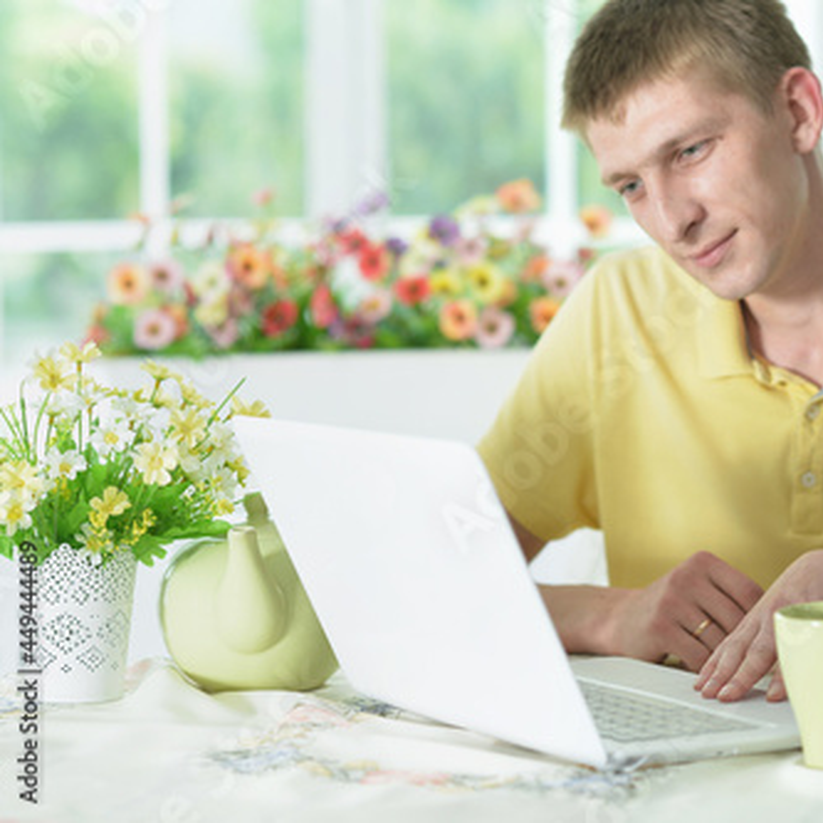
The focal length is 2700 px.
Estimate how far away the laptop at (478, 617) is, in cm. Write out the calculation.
Opposite edges: (237, 418), (798, 745)
Real span ≈ 44.4 cm
Span in pixels = √((798 - 237)² + (745 - 418)²) = 649 px
Depth = focal length × real span / span in pixels = 2700 × 44.4 / 649 = 184.7 cm
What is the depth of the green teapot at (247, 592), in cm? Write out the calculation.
Opposite edges: (244, 497), (329, 679)
Real span ≈ 15.1 cm
Span in pixels = √((329 - 244)² + (679 - 497)²) = 201 px
Depth = focal length × real span / span in pixels = 2700 × 15.1 / 201 = 202.8 cm
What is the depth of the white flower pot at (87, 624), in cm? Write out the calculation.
Opposite edges: (82, 550), (82, 703)
Real span ≈ 11.5 cm
Span in pixels = 703 - 550 = 153 px
Depth = focal length × real span / span in pixels = 2700 × 11.5 / 153 = 202.9 cm
